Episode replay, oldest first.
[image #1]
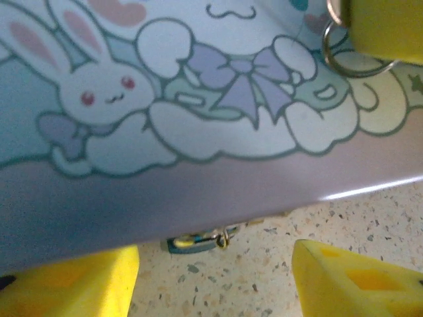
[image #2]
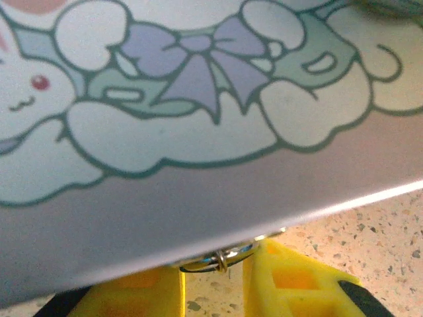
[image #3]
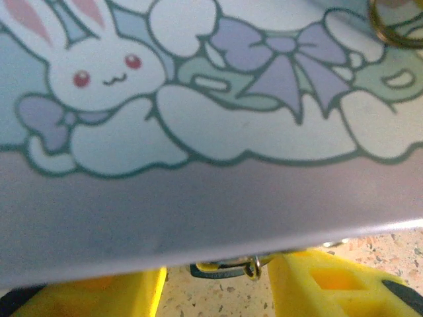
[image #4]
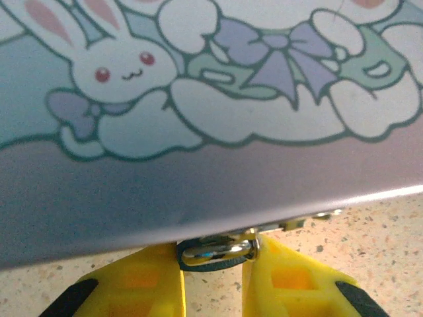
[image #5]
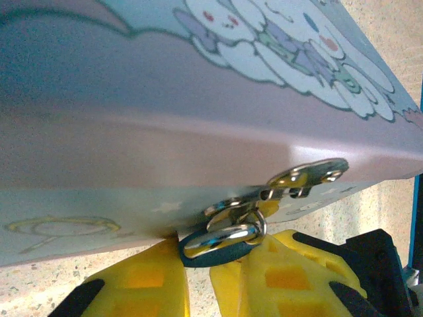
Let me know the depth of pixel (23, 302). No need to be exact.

5 inches

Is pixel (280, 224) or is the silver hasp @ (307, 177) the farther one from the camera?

pixel (280, 224)

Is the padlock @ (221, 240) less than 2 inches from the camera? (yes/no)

no

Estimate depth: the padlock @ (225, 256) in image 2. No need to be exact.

3 inches

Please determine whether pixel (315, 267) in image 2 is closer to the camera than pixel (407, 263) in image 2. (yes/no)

yes

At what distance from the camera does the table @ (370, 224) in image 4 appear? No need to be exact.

5 inches

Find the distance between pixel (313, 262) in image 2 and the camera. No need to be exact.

3 inches

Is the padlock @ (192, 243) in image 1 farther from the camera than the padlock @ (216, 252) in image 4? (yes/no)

yes

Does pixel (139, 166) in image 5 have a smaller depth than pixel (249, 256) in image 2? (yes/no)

yes

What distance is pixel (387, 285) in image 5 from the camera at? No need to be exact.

5 inches

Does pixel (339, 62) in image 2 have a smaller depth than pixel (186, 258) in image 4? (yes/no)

yes

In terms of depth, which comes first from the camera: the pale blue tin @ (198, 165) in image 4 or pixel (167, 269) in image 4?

the pale blue tin @ (198, 165) in image 4

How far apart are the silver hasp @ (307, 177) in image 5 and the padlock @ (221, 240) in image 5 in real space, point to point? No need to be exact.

1 inch

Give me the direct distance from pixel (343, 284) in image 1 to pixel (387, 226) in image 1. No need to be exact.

4 inches

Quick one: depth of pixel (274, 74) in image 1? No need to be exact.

2 inches

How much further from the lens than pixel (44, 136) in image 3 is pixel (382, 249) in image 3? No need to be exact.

3 inches

